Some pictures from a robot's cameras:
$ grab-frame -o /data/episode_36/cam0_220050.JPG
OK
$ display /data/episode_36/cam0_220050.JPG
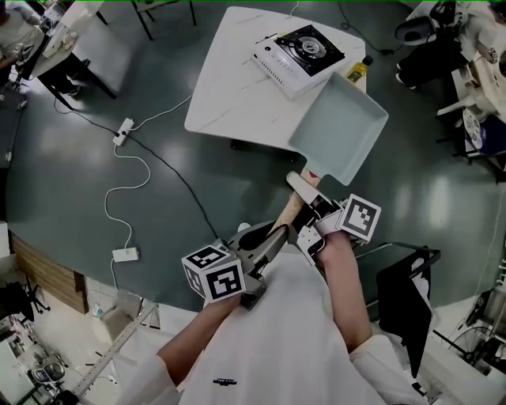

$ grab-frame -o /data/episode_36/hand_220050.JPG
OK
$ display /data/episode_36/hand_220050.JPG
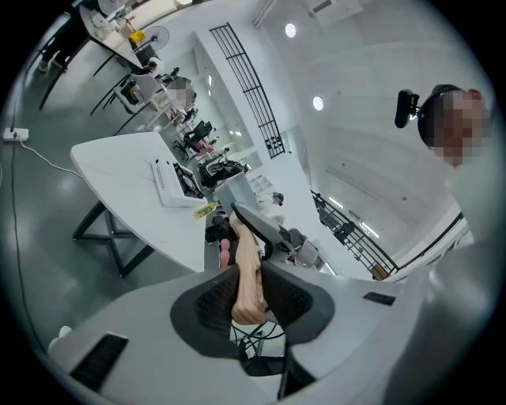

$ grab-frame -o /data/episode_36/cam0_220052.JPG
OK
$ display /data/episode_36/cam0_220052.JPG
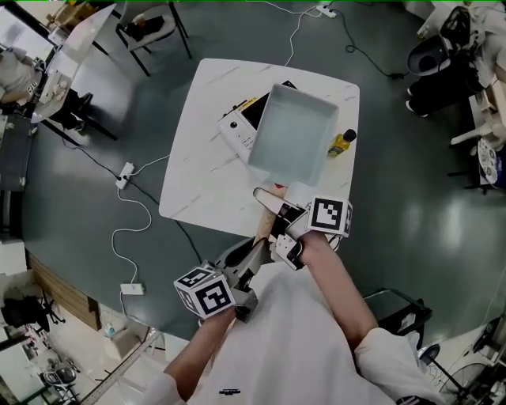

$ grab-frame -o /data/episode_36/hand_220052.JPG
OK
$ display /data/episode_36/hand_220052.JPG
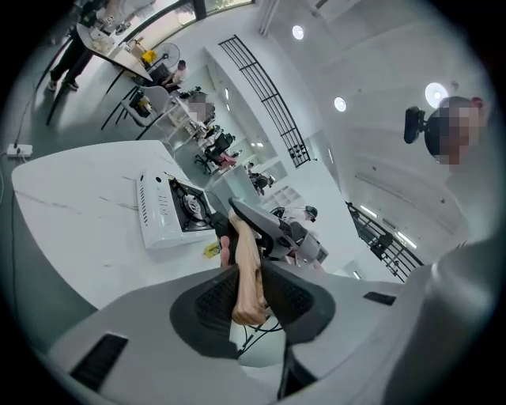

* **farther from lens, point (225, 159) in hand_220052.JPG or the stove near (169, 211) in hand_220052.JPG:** point (225, 159) in hand_220052.JPG
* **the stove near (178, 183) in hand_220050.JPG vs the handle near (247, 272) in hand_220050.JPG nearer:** the handle
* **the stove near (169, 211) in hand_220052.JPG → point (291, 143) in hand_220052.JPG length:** 17.2 ft
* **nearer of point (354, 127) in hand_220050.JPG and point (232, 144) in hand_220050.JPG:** point (354, 127) in hand_220050.JPG
